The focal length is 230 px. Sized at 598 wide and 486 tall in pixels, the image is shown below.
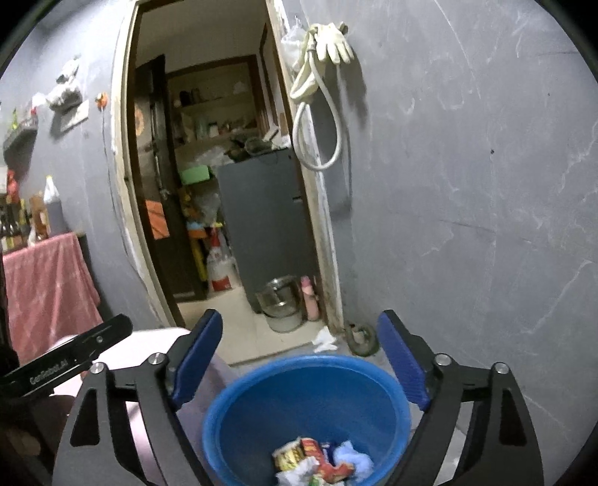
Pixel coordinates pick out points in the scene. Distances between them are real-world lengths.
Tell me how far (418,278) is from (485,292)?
0.228 metres

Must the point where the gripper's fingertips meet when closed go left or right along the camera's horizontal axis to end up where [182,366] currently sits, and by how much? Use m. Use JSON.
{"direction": "left", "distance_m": 0.043}

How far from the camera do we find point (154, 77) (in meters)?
1.147

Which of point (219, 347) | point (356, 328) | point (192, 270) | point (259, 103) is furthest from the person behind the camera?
point (259, 103)

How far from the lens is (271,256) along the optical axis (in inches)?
48.88

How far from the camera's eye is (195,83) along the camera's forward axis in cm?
163.4

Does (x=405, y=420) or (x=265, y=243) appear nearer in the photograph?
(x=405, y=420)

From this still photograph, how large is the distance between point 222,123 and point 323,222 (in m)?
1.630

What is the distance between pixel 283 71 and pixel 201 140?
52.34 inches

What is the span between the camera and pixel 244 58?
5.262 ft

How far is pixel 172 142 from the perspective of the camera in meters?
1.458

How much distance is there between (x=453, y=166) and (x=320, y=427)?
598 mm

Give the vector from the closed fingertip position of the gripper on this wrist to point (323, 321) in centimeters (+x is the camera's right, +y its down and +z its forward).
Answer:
(13.2, 32.8, 98.7)

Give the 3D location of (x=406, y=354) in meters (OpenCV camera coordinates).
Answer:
(0.042, 0.040, 0.074)

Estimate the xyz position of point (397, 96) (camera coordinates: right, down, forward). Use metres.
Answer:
(0.246, -0.373, 0.430)

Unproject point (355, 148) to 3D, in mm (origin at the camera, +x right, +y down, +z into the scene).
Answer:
(198, -337, 701)

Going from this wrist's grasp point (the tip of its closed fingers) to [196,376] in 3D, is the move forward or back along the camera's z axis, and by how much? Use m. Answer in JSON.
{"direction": "back", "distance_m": 0.054}

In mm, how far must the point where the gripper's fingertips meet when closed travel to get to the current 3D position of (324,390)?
313

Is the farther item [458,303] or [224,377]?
[458,303]

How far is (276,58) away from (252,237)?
0.907m

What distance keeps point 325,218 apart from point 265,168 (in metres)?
0.492

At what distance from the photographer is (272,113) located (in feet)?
5.704

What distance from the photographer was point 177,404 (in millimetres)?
57

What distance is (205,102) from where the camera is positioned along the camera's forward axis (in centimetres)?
167.6

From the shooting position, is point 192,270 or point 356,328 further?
point 192,270

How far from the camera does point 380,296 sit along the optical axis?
2.583 feet

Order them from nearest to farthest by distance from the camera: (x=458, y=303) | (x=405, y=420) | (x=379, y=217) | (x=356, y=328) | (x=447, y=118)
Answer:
(x=405, y=420) < (x=447, y=118) < (x=458, y=303) < (x=379, y=217) < (x=356, y=328)
